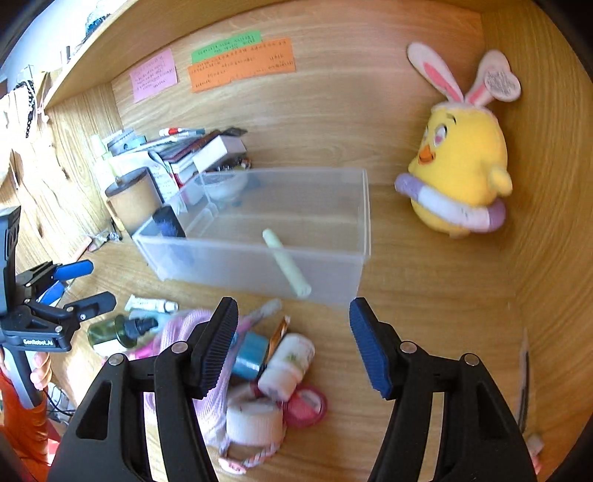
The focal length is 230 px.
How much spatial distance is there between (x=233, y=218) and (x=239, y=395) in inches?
10.60

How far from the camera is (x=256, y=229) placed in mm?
328

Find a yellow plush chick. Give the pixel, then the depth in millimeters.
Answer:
(460, 171), 188 millimeters

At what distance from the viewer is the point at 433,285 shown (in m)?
0.213

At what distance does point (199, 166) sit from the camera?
1.200 ft

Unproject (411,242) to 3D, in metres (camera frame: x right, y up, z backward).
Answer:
(0.153, 0.004, -0.267)

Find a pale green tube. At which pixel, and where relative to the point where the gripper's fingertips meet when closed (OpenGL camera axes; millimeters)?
(286, 262), offset (-6, 23, -60)

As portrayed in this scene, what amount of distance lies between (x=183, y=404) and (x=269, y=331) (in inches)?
6.46

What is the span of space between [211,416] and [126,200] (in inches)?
13.29

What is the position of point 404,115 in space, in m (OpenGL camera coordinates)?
(0.178, 0.208, -0.288)

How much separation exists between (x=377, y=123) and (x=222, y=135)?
258mm

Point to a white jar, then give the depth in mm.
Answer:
[285, 367], 146 mm

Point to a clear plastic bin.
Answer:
(365, 208)

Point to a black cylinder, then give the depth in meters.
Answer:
(169, 223), 0.222 meters

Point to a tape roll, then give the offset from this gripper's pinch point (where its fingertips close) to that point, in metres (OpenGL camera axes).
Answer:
(254, 425), offset (-0.025, -0.078, 0.017)

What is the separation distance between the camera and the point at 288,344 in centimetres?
16.4

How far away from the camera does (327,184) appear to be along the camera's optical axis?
0.296 meters

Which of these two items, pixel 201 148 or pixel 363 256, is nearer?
pixel 363 256

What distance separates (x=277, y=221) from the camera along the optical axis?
336 millimetres

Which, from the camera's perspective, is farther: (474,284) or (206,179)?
(206,179)

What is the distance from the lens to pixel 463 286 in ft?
0.665

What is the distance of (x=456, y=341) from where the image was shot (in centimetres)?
16.0
